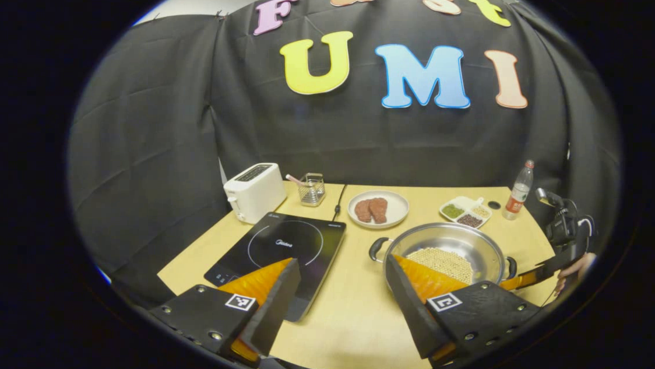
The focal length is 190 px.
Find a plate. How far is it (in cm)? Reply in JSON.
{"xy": [397, 211], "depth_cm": 62.0}
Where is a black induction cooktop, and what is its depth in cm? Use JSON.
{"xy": [285, 236], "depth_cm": 47.8}
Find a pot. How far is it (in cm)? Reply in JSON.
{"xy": [456, 237], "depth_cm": 40.9}
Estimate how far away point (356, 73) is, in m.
0.672
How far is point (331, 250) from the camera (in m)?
0.426
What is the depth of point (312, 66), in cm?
70.0
